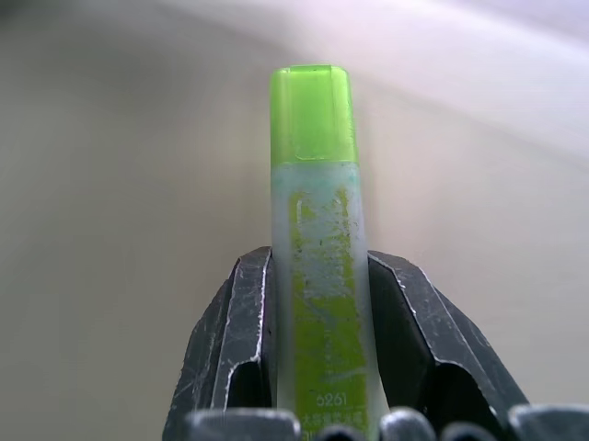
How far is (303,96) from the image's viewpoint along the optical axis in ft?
0.329

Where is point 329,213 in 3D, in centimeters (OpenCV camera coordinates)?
(0.9, -0.2, 8.9)

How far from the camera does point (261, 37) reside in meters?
0.139

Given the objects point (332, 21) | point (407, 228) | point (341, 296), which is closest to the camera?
point (341, 296)

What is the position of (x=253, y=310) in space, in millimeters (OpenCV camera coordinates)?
(-7, 17, 67)

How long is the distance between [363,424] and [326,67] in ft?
0.299

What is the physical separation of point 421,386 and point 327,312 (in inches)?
1.03

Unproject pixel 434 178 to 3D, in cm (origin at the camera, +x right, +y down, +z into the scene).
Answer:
(4.7, -1.4, 11.8)

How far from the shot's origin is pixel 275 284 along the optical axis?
0.086 m

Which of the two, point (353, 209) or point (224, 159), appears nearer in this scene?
point (353, 209)

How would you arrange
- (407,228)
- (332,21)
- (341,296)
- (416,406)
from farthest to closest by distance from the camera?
(332,21) → (407,228) → (341,296) → (416,406)

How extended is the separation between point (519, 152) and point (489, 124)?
0.014 meters

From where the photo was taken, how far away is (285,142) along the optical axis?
0.097 m

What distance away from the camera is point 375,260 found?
0.280ft

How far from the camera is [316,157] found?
94mm

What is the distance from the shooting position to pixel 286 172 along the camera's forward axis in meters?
0.094

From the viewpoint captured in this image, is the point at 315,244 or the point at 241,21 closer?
the point at 315,244

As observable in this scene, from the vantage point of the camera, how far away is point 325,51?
13.7 centimetres

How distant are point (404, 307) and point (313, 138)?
50 millimetres

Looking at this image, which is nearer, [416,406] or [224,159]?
[416,406]

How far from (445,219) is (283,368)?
6.9 cm

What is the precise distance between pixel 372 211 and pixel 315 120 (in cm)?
3.5

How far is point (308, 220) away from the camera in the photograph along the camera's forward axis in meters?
0.089
